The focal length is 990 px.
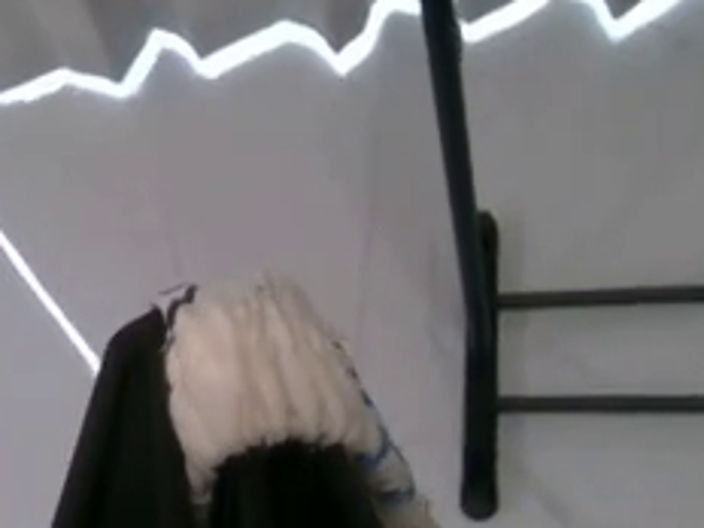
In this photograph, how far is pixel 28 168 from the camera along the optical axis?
1516mm

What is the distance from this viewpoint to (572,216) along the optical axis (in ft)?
4.460

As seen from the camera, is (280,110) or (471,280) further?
(280,110)

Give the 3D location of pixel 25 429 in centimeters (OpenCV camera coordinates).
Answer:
(-43.6, 22.2, 127.5)

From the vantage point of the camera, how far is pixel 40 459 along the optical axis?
4.082ft

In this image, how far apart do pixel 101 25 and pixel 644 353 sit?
902 mm

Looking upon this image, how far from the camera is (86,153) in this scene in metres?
1.519

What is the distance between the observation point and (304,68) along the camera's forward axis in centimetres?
155.4

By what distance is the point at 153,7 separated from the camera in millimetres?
1560

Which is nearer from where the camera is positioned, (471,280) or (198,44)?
(471,280)

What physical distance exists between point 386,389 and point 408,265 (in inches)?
7.22

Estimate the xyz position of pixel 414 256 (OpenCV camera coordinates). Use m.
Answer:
(0.074, -0.007, 1.358)

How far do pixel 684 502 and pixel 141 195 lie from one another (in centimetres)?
81.3

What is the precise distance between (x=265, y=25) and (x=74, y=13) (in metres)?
0.294

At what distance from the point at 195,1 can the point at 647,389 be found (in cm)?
83.5

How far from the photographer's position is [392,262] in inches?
53.39

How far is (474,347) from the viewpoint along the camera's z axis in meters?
1.209

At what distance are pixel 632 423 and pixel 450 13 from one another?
23.30 inches

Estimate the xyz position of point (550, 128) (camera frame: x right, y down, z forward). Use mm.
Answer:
(251, -175, 1440)

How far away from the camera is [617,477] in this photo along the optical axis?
1.164m
